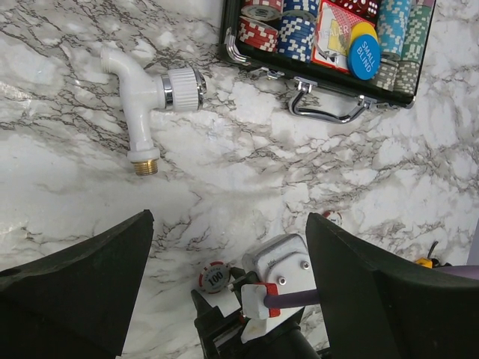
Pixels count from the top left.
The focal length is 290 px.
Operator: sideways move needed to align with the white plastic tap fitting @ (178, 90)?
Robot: 4.7 cm left
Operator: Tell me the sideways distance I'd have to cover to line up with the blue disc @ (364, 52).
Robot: 15.0 cm right
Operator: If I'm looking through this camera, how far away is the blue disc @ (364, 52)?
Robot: around 33.8 cm
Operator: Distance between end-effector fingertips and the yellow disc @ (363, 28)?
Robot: around 31.3 cm
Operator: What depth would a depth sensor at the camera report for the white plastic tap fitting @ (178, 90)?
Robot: around 24.8 cm
